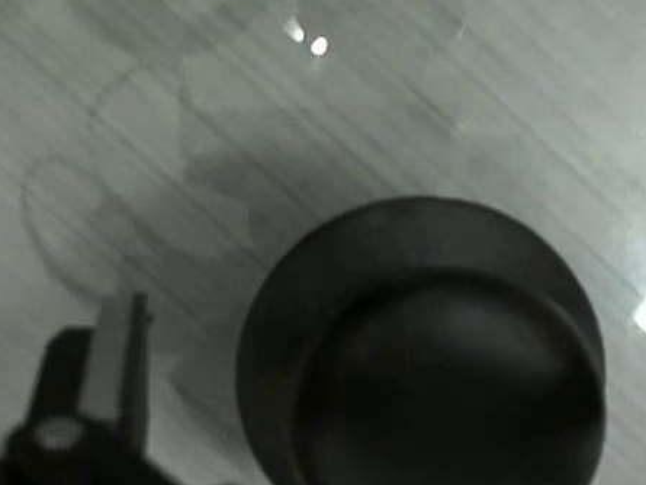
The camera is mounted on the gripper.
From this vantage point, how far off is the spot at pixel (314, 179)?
Roughly 8.0 inches from the viewpoint.
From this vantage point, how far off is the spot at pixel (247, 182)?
Roughly 8.0 inches from the viewpoint.
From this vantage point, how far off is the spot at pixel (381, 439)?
Roughly 6.4 inches from the viewpoint.
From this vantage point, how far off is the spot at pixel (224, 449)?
Roughly 8.2 inches from the viewpoint.
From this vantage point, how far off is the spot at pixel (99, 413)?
Roughly 4.9 inches from the viewpoint.
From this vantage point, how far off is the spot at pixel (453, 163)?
Roughly 8.1 inches from the viewpoint.
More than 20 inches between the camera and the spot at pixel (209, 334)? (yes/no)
no
